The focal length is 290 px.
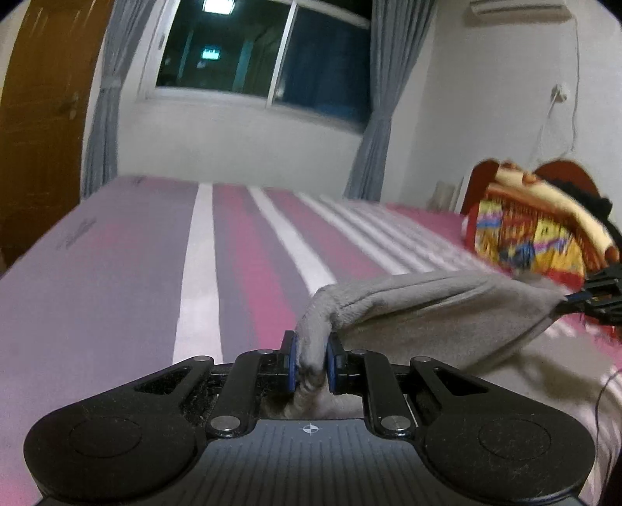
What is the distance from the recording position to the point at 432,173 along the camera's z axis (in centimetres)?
208.0

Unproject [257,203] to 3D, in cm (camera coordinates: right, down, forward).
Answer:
(-19.1, -22.6, 96.8)

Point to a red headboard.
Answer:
(559, 174)

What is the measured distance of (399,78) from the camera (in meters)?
1.87

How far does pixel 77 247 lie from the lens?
0.43 metres

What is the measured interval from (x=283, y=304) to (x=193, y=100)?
177.0 centimetres

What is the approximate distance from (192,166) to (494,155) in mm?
1986

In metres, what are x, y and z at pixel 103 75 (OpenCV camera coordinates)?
(-1.241, -1.149, 1.089)

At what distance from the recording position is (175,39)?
1319mm

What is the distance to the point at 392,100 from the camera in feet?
6.39

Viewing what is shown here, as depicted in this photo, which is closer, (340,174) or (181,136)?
(181,136)

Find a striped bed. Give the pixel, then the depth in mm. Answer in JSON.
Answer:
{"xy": [241, 273], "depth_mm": 507}

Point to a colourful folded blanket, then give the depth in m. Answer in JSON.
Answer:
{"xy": [537, 237], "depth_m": 0.837}

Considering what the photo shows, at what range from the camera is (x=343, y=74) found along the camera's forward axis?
1850 millimetres

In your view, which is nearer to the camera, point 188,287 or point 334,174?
point 188,287

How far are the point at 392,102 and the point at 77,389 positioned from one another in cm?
241.5

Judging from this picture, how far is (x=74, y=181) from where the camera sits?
1.38m

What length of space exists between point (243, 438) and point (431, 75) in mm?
2732

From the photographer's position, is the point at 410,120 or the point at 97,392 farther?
the point at 410,120

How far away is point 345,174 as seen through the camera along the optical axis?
2.19m
